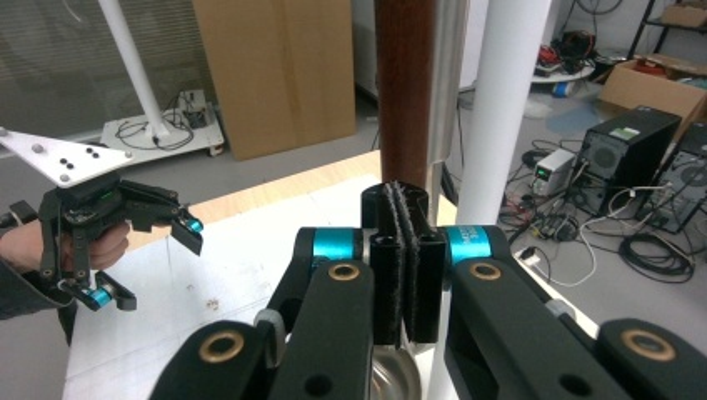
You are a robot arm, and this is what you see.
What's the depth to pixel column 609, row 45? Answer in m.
Pixel column 609, row 45 sits about 2.731 m away.
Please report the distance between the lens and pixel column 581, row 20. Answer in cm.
Roughly 283.0 cm from the viewpoint.
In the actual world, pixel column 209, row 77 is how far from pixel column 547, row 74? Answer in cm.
The distance is about 232.3 cm.
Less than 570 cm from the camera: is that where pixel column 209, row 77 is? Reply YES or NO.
YES.
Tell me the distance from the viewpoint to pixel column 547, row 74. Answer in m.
Roughly 2.541 m from the viewpoint.
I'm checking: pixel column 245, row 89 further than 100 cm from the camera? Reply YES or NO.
YES.
